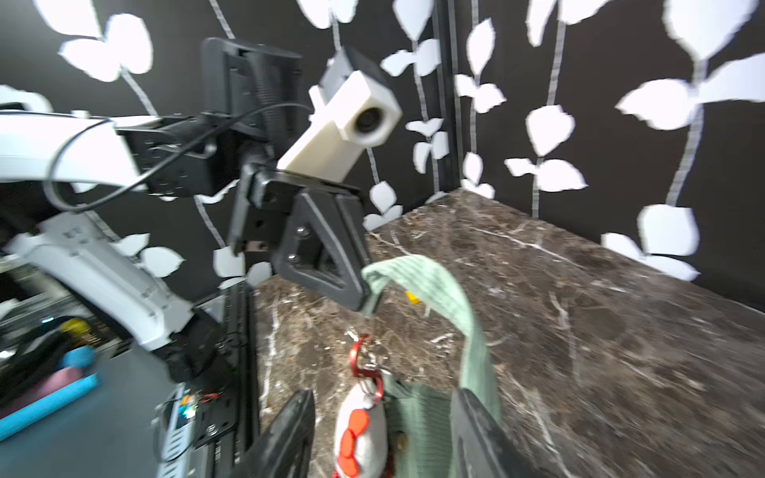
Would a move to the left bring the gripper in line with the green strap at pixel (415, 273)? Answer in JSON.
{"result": false}

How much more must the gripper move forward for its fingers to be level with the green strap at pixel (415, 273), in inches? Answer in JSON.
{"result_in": 2.4}

